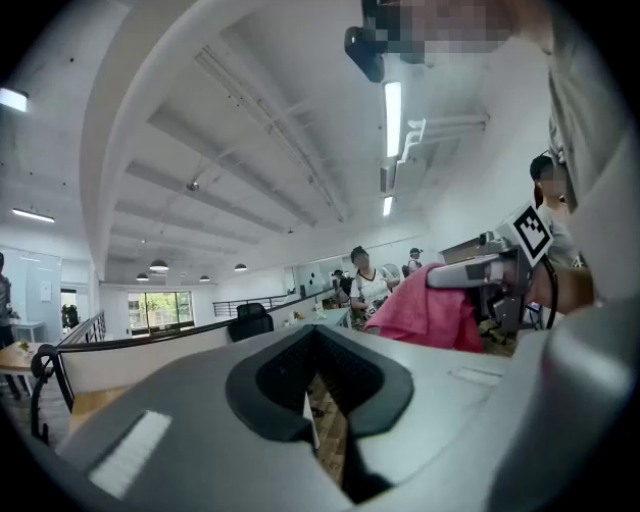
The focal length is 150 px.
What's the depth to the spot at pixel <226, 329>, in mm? 1209 mm
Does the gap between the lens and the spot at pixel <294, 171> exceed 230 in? no
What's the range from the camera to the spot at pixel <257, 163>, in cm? 269.3 cm
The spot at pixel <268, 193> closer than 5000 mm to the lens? yes
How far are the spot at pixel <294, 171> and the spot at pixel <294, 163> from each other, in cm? 41.0 cm
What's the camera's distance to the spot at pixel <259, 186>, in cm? 318.1 cm
